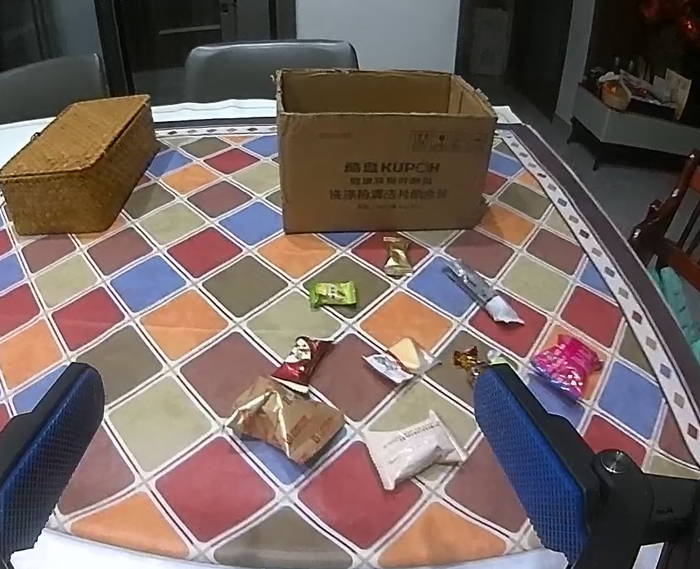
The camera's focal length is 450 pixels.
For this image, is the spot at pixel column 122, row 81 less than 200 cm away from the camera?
Yes
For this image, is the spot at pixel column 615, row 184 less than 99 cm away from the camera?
No
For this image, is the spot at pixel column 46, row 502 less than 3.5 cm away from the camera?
No
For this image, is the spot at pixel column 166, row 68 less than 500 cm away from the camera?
Yes
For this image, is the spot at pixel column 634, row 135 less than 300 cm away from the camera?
Yes
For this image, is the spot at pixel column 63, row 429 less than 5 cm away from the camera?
No
